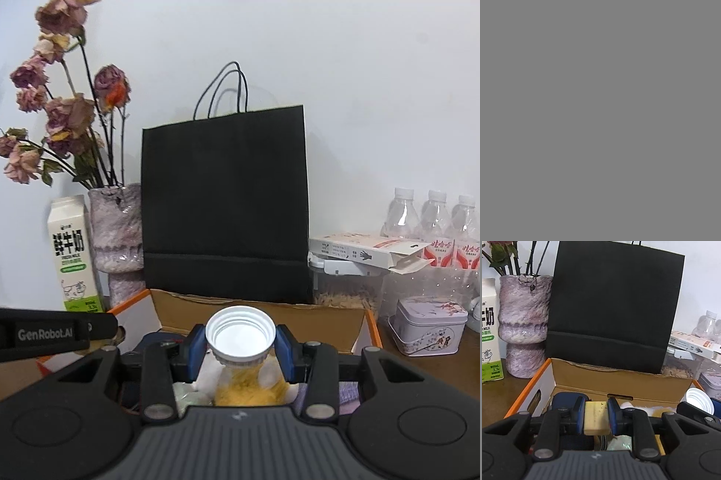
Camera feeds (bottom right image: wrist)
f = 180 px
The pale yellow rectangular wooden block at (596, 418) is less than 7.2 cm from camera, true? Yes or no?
no
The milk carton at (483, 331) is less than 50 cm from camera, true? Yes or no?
yes
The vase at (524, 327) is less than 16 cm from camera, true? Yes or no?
no
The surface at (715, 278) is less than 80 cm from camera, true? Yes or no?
yes
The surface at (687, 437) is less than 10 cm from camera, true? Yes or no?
yes
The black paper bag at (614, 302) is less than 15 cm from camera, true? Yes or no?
no
